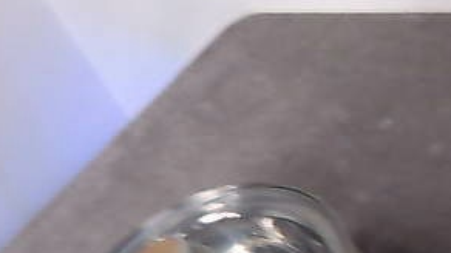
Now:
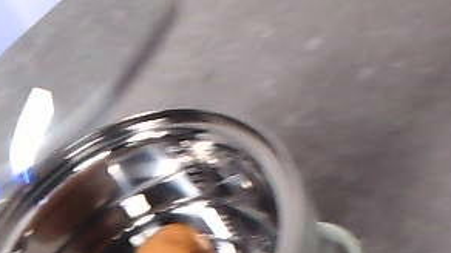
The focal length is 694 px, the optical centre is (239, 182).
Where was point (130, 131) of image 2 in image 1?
[207, 208]
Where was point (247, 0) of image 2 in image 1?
[324, 87]
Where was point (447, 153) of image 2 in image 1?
out of view
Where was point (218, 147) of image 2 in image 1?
[283, 224]
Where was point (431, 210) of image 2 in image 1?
out of view
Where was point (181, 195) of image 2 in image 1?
out of view
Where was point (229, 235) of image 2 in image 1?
out of view
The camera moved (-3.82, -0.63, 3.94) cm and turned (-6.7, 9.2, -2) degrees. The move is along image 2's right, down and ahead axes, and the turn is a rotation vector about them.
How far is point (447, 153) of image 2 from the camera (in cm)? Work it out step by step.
In image 1: out of view, so can't triangulate
Depth by eye ≈ 58.8 cm
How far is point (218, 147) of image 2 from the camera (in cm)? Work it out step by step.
In image 1: (283, 224)
Lens distortion: small
Corrected for the turn = (283, 224) rotated by (6.7, -9.2, 2) degrees = (171, 142)
Disparity in x = 171 - 218 = -47 px
Pixels from centre = 171 - 239 = -68 px
Depth = (focal length × move right - pixels from centre × move ahead) / disparity = (694 × (-3.82) - (-68) × 3.94) / (-47) = (-2651.08 - (-267.92)) / (-47) = -2383.16 / (-47) = 50.7 cm
